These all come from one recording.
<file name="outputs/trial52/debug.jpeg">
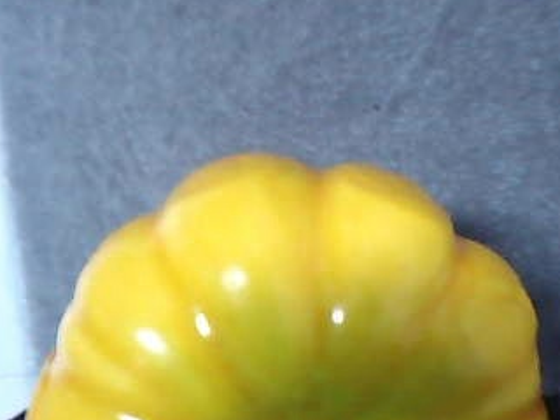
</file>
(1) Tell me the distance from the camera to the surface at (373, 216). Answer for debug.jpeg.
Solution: Around 10.4 centimeters.
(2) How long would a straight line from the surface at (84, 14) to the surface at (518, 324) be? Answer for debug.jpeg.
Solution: Around 12.4 centimeters.
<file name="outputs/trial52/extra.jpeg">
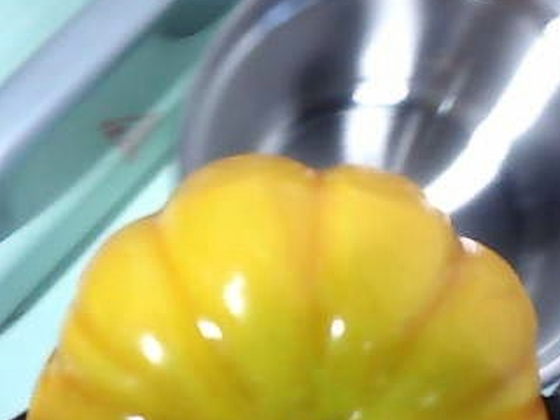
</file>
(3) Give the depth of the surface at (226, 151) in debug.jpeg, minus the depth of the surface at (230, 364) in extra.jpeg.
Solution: 7.8 centimeters.
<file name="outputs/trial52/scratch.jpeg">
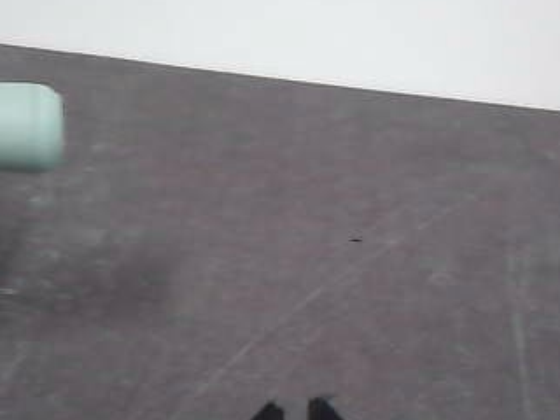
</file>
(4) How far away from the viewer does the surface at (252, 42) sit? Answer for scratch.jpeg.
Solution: Around 71.6 centimeters.
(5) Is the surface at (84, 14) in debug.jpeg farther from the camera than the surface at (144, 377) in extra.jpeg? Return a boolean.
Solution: True
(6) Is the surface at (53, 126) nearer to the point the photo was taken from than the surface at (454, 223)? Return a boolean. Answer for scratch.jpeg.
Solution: True
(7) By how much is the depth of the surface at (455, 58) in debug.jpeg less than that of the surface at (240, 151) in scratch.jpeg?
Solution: 38.5 centimeters.
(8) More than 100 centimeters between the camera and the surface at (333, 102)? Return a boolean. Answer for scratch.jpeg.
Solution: False
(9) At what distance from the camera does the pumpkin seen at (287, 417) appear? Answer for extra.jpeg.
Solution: Around 10.5 centimeters.
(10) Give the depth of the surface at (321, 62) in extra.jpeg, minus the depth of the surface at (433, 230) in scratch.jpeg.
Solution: -21.1 centimeters.
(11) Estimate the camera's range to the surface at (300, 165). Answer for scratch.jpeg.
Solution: Around 55.6 centimeters.
